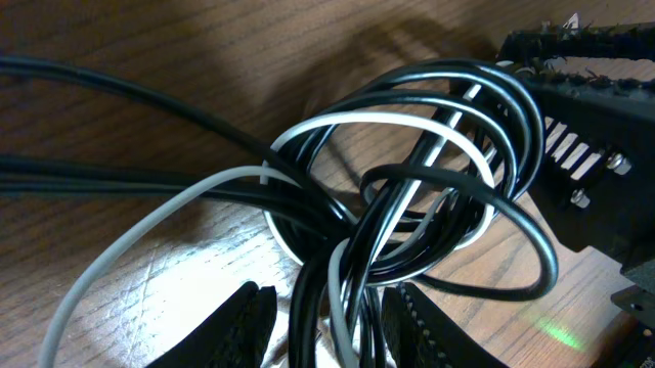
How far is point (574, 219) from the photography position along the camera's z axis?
4.76 inches

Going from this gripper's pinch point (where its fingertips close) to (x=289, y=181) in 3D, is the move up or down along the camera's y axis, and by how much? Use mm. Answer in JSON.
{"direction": "up", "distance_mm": 35}

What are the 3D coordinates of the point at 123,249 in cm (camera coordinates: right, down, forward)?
(-6.3, 2.0, 10.1)

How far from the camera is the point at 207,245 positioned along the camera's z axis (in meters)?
0.115

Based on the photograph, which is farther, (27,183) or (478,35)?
(478,35)

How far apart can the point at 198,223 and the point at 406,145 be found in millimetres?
90

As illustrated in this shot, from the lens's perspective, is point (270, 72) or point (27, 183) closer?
point (27, 183)

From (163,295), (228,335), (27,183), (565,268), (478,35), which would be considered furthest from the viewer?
(565,268)

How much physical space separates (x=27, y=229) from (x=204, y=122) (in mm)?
56

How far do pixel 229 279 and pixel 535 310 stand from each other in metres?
0.216

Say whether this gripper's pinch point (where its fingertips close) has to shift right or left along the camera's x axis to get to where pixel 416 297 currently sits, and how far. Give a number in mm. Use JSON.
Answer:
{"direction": "right", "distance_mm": 22}

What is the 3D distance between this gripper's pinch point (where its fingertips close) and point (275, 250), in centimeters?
3.9

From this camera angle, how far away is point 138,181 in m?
0.099

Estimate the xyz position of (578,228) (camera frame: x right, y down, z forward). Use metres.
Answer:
(0.092, 0.016, 0.121)

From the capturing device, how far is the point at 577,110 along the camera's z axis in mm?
104

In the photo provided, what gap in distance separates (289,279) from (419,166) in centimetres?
6.9

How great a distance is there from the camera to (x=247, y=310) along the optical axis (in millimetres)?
79

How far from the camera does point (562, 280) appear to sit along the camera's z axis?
0.237 meters

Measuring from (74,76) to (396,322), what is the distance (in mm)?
108

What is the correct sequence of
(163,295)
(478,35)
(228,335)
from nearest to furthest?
(228,335)
(163,295)
(478,35)

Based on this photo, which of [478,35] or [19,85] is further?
[478,35]

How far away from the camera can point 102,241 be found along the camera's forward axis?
0.328 ft

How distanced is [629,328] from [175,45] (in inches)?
17.23

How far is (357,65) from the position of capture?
0.127m

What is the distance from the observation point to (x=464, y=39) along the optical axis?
148mm

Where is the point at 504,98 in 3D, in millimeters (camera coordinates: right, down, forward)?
(58, -29, 110)

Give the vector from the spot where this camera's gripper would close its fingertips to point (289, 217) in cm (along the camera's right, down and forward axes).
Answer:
(-1.3, -2.3, 1.7)
